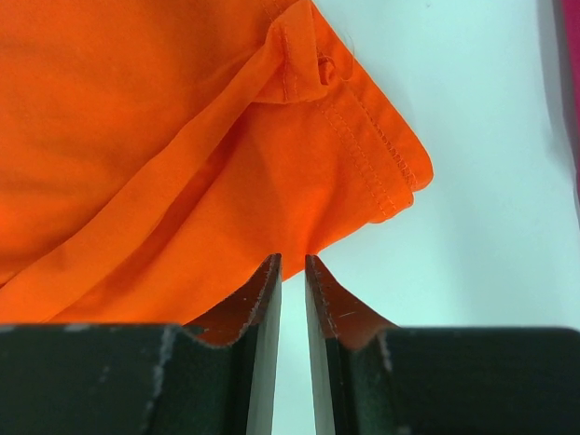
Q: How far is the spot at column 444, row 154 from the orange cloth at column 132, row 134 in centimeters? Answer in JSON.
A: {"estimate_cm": 17.1}
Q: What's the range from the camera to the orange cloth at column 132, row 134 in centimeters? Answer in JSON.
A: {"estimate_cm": 19.5}
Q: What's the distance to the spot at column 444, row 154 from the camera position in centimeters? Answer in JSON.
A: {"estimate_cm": 20.3}
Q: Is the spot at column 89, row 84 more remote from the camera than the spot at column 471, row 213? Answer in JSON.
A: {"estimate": false}
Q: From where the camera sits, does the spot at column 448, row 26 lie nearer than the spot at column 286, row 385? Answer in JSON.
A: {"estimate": true}
